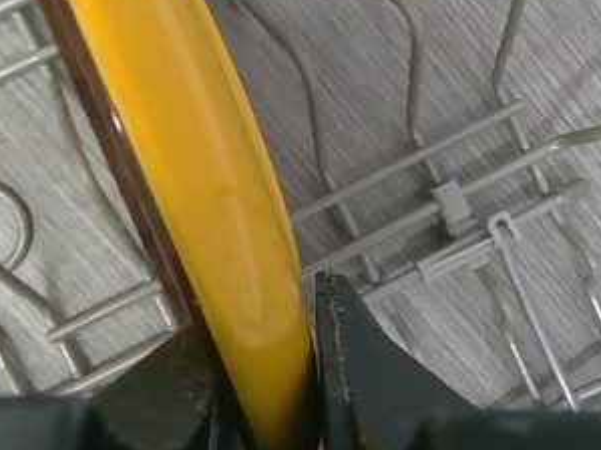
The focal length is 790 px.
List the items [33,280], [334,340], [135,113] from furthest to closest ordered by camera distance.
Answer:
[33,280] → [334,340] → [135,113]

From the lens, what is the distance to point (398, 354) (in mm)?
101

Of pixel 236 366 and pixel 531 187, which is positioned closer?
pixel 236 366

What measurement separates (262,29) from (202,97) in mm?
149

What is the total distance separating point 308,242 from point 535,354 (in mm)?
79

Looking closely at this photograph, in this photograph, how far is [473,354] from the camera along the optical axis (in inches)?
9.37

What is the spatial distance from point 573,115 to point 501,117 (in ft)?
0.08

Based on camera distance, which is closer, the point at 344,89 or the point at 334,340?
the point at 334,340

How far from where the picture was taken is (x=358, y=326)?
11.2 centimetres

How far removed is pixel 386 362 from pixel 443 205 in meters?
0.14

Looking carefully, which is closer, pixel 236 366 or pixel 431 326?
pixel 236 366

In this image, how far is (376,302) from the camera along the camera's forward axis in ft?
0.76

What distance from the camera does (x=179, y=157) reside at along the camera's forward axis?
7.8cm

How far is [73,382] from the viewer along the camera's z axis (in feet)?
0.72

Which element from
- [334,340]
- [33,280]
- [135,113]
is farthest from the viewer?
[33,280]

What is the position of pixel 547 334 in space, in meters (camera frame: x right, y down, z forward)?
(0.075, 0.033, 0.241)

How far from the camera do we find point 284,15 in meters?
0.22

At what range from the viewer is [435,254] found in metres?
0.23

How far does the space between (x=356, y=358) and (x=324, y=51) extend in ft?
0.47

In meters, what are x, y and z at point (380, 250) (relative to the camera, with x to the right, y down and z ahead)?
(0.024, 0.007, 0.231)

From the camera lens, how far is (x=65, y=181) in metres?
0.22

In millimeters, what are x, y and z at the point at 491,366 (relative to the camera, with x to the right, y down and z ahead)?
(58, 43, 239)
